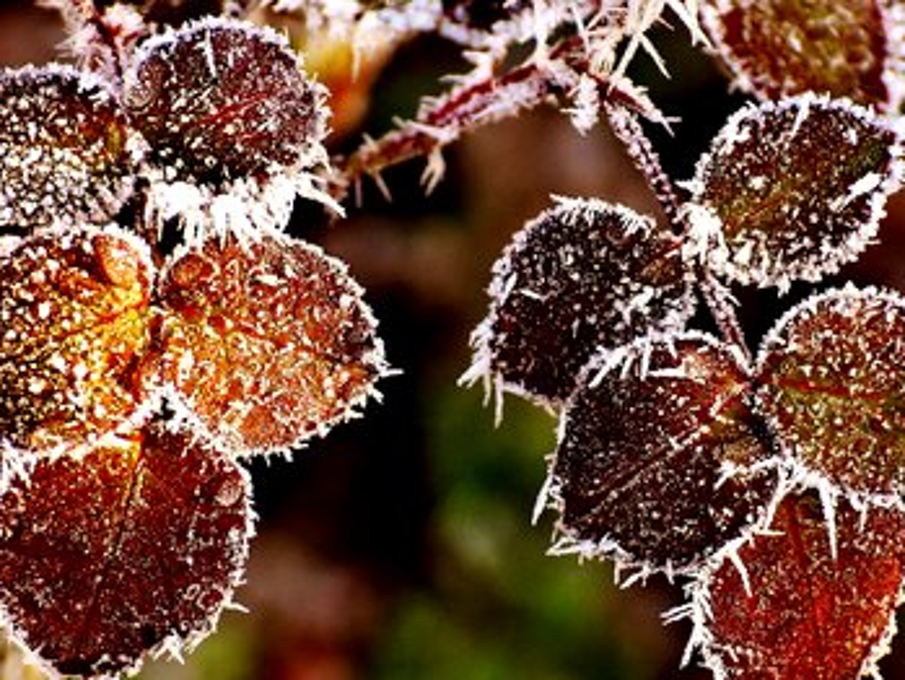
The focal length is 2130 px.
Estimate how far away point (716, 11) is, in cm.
17.2
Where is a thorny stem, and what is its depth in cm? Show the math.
Pixel: (644, 157)
Opposite edges: (608, 92), (680, 232)
Size in pixels = √((680 − 608)² + (232 − 92)²) = 157 px
Actual size ≈ 1.2 cm
Distance from the camera = focal length × actual size ÷ size in pixels = 2130 × 1.2 ÷ 157 = 16.3 cm
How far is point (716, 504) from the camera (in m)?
0.158
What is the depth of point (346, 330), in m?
0.157
